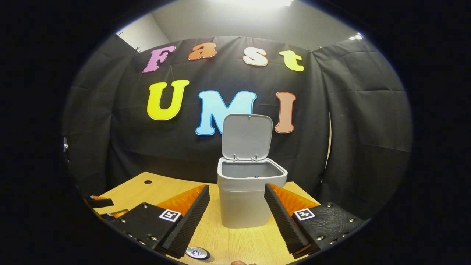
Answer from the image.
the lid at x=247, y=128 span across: 19.2 centimetres.
